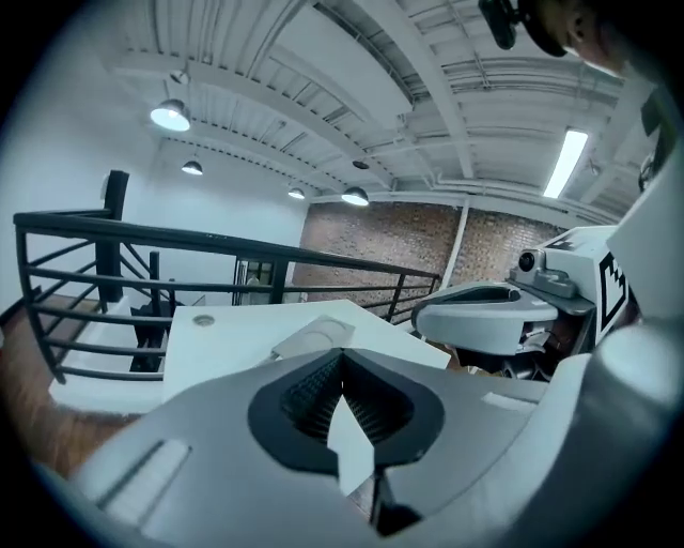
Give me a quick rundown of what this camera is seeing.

The view is a wide fisheye shot from a gripper, with its grey body and dark ribbed jaws filling the bottom of the frame. Beyond it are a white tabletop, a second similar gripper on the right and a dark metal railing. Behind that are white and brick walls under a white beamed ceiling with hanging lamps.

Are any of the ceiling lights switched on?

Yes, they're lit.

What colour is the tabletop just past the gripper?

The tabletop is white.

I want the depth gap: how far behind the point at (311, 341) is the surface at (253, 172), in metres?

Roughly 4.04m

